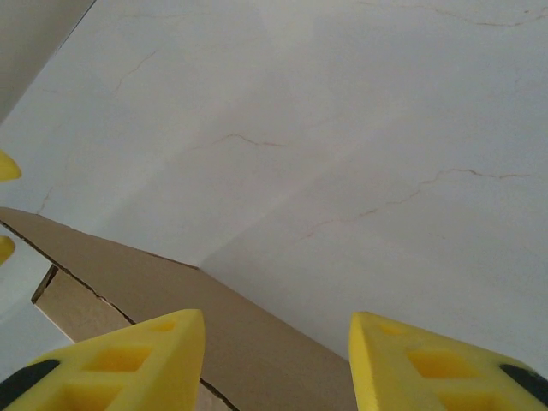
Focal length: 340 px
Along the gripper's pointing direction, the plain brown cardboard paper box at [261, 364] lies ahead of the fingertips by four centimetres.
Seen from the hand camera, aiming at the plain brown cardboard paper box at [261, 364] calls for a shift down.
